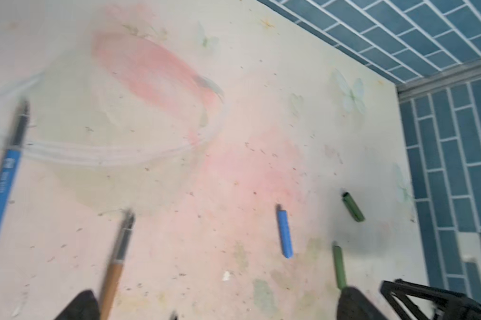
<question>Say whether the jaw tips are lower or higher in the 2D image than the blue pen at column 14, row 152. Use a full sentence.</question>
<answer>In the 2D image, the jaw tips appear lower than the blue pen at column 14, row 152.</answer>
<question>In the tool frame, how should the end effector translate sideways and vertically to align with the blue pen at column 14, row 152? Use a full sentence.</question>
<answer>The in-plane displacement from the gripper axis to the blue pen at column 14, row 152 amounts to 17.0 cm left and 6.0 cm down.</answer>
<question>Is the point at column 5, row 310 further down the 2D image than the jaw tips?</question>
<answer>Yes.</answer>
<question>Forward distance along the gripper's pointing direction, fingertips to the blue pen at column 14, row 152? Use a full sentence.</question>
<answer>The blue pen at column 14, row 152 lies ahead of the gripper tips, along the gripper axis, by 17.5 cm.</answer>
